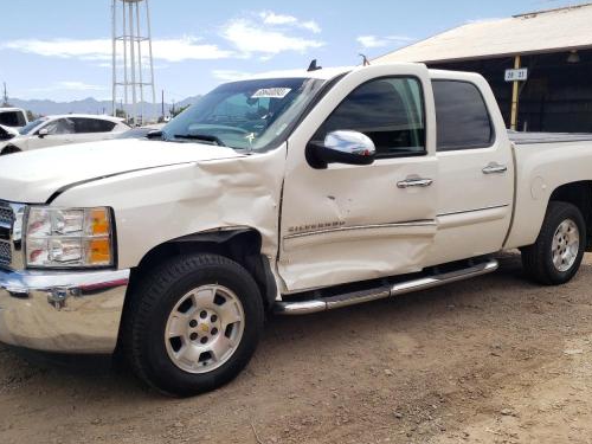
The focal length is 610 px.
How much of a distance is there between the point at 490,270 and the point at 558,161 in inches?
48.1

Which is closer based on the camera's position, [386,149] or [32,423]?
[32,423]

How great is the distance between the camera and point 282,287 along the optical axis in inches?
145

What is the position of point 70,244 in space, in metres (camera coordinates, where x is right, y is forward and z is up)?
(-1.10, 2.97, -0.11)

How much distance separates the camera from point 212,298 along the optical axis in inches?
131

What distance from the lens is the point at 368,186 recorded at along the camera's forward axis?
3.95 metres

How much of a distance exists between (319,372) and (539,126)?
3162cm

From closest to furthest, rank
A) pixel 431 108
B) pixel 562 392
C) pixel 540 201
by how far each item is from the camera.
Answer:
pixel 562 392 < pixel 431 108 < pixel 540 201

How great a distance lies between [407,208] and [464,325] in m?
1.14

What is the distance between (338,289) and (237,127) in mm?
1298

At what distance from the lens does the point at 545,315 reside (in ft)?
16.1

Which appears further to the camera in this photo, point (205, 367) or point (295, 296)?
point (295, 296)

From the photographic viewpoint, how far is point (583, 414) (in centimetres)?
328

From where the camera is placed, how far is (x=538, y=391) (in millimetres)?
3562

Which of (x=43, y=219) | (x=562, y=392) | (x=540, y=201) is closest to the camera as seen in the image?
(x=43, y=219)

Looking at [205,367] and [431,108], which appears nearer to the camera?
[205,367]

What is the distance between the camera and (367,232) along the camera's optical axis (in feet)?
13.1

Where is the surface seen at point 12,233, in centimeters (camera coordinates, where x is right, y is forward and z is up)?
(-140, 301, -6)

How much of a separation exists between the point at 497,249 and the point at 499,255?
1828 millimetres

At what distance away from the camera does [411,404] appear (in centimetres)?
338

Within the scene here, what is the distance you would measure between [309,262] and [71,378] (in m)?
1.60

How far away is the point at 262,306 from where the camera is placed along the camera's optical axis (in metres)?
3.56

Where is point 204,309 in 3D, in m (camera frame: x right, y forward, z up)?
(-0.50, 3.34, -0.48)
